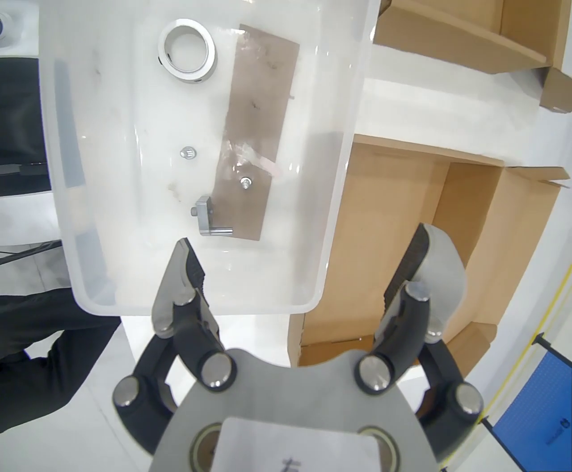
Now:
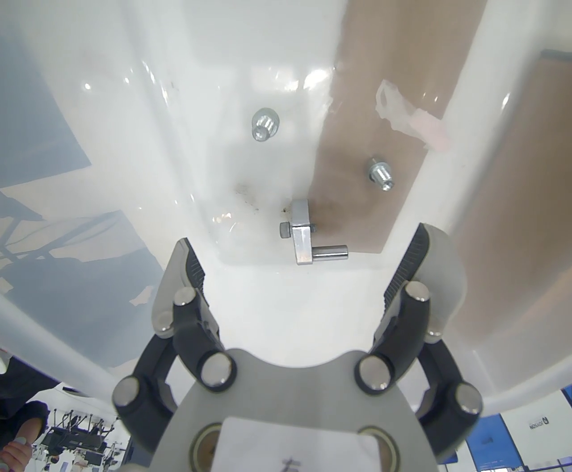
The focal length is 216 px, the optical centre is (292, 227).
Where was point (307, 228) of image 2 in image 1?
[208, 212]
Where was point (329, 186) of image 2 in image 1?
[222, 190]
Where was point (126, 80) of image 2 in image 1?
[122, 120]
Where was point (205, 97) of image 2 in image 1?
[160, 135]
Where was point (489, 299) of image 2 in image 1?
[310, 257]
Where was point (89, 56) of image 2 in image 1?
[106, 106]
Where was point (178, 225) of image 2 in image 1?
[126, 206]
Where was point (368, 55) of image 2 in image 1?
[236, 130]
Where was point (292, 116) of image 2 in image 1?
[202, 151]
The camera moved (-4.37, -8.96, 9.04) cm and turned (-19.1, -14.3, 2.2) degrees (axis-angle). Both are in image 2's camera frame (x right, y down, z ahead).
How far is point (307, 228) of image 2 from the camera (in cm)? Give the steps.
Match in image 1: (208, 212)
Lens distortion: small
With the camera's turn undone = (208, 212) rotated by (19.1, 14.3, -2.2) degrees = (260, 141)
Disparity in y = 141 - 228 = -87 px
Pixels from centre = 141 - 227 = -86 px
Depth = (focal length * move down - pixels from centre * move ahead) / disparity = (216 * (-8.96) - (-86) * 9.04) / (-87) = (-1935.36 - (-777.44)) / (-87) = -1157.92 / (-87) = 13.3 cm
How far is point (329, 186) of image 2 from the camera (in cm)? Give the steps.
Match in image 1: (222, 190)
Lens distortion: small
With the camera's turn undone = (222, 190) rotated by (19.1, 14.3, -2.2) degrees = (271, 114)
Disparity in y = 114 - 186 = -72 px
Pixels from centre = 114 - 227 = -113 px
Depth = (focal length * move down - pixels from centre * move ahead) / disparity = (216 * (-8.96) - (-113) * 9.04) / (-72) = (-1935.36 - (-1021.52)) / (-72) = -913.84 / (-72) = 12.7 cm
